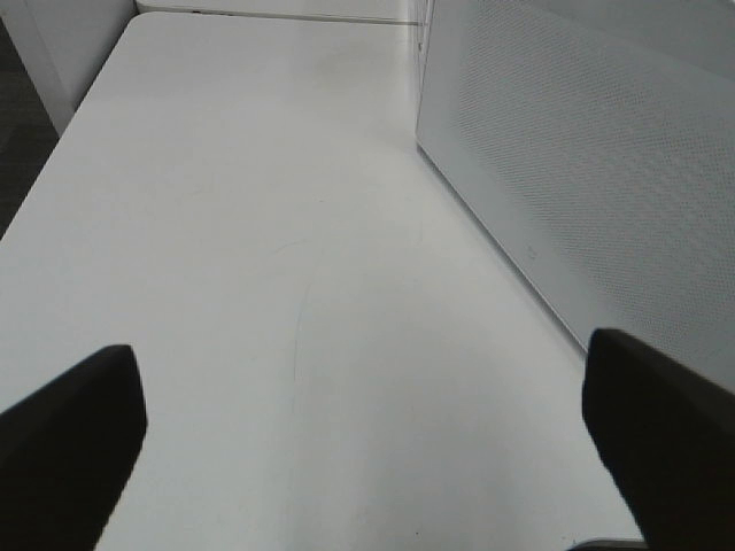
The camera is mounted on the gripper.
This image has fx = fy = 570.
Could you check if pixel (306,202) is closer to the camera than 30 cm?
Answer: no
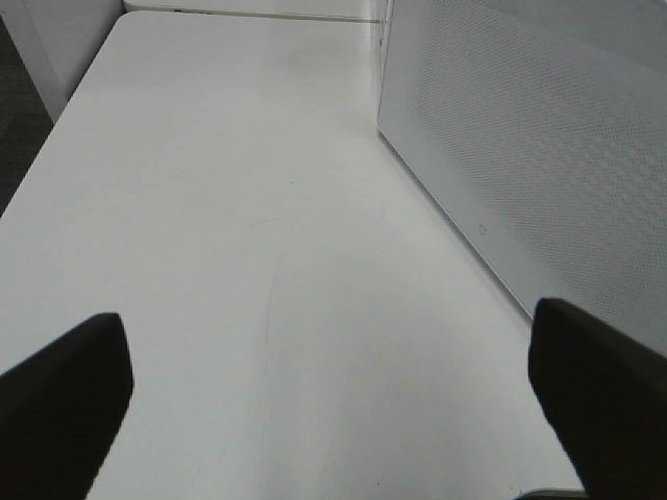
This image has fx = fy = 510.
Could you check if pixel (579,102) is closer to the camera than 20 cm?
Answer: no
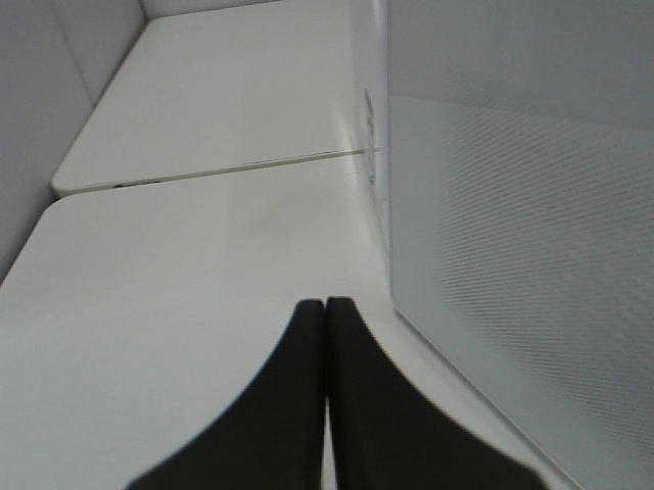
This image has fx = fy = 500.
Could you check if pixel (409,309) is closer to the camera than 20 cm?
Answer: no
